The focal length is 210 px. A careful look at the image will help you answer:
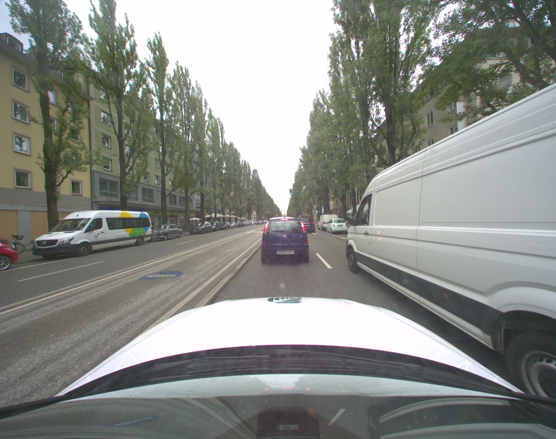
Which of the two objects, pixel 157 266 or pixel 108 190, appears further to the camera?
pixel 108 190

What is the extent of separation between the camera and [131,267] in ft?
22.1

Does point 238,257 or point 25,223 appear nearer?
point 238,257

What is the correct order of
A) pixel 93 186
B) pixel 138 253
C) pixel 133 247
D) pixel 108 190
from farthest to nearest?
1. pixel 108 190
2. pixel 93 186
3. pixel 133 247
4. pixel 138 253

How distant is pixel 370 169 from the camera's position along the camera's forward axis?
1688 centimetres

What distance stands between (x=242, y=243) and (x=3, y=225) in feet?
65.7

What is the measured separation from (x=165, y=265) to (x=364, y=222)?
621cm

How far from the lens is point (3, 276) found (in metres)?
7.02

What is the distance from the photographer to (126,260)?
898 centimetres

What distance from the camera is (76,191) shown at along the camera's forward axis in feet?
75.1

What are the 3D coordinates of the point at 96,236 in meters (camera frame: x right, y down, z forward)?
(-10.62, 1.03, 11.93)

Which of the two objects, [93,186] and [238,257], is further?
[93,186]

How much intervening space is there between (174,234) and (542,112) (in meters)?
23.0

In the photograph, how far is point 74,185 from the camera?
2280 cm

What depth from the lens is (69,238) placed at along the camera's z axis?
34.9ft

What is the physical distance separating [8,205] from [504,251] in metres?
28.3

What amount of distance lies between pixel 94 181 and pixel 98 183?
0.53 m

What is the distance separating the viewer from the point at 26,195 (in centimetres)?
1799

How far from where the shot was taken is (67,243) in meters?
10.5

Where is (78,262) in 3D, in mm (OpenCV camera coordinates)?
(-8976, 1932, 9188)

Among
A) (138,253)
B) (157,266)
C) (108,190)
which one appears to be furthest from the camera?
(108,190)

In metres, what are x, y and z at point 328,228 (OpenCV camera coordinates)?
(4.77, 1.01, 21.31)

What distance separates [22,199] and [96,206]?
665 centimetres
